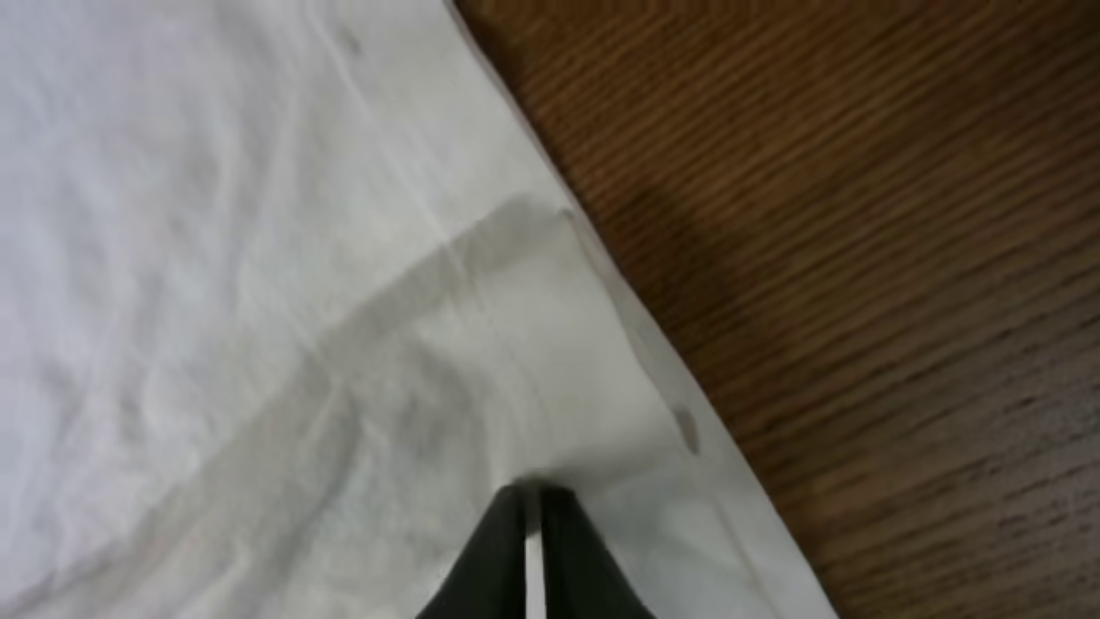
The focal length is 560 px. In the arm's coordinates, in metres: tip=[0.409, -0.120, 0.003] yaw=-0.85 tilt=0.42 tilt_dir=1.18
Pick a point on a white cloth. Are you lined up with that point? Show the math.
White cloth: at (330, 334)
Where the gripper would land: (554, 489)
Error right in the image ≈ -0.048 m
Error up in the image ≈ 0.027 m
Image right, in the arm's axes = (cos(yaw), sin(yaw)) = (cos(-0.85), sin(-0.85)) = (0.660, -0.751)
Image up, in the arm's axes = (-sin(yaw), cos(yaw)) = (0.751, 0.660)
Move = error right × image right + error up × image up = -0.048 × (0.660, -0.751) + 0.027 × (0.751, 0.660) = (-0.011, 0.054) m
Goal = tip + move = (0.409, -0.120) + (-0.011, 0.054) = (0.398, -0.066) m
Length of the move = √((-0.011)² + 0.054²) = 0.055 m
Lined up (within 0.02 m)? 0.055 ≥ 0.02, so no
